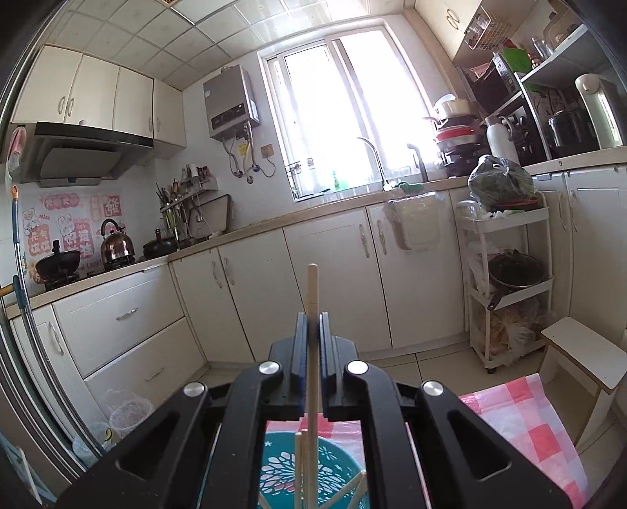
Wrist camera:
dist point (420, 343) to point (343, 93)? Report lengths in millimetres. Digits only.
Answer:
1683
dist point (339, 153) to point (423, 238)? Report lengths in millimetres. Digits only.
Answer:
968
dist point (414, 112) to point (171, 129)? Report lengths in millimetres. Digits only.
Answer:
1863
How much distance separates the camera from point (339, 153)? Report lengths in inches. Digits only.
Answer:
59.5
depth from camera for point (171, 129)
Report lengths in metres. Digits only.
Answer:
1.483
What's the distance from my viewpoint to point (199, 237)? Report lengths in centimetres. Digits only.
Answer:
162.4
